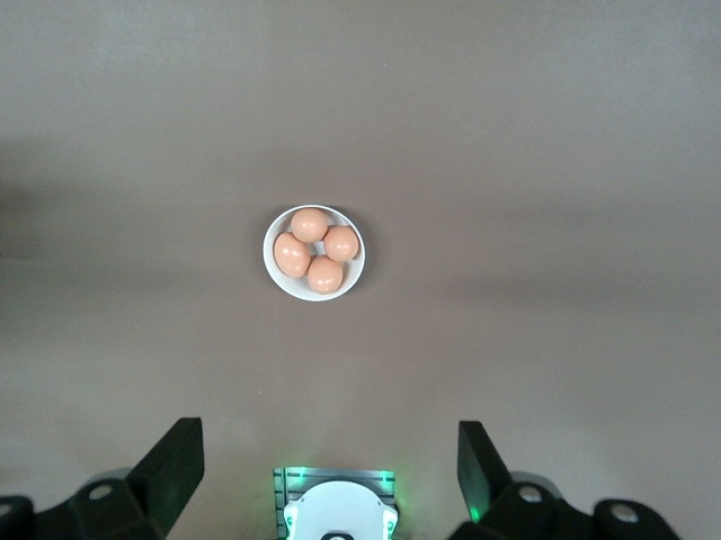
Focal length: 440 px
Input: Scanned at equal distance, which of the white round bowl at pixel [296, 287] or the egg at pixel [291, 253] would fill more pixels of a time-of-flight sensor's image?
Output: the white round bowl
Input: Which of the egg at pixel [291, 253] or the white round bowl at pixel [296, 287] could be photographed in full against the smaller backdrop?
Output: the egg
